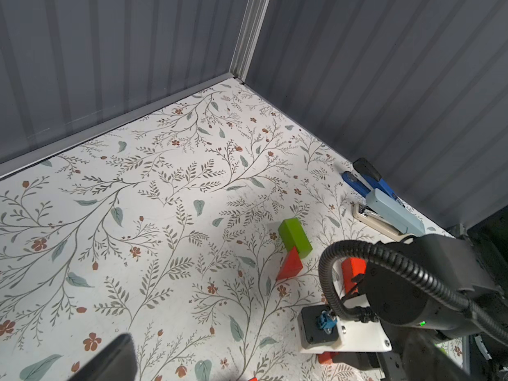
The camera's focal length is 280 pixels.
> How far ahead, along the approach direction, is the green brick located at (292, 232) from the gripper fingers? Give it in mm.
roughly 313 millimeters
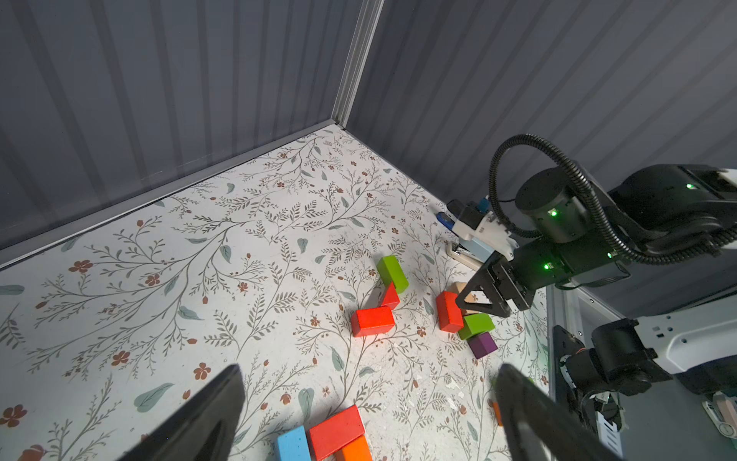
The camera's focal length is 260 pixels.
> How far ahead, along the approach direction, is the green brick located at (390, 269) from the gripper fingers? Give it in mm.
roughly 313 millimeters
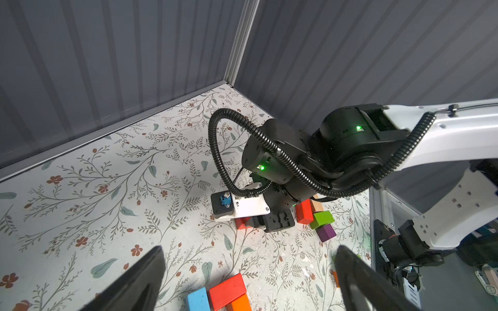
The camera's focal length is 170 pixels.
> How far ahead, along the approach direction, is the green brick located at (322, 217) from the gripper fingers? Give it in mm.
roughly 273 millimeters
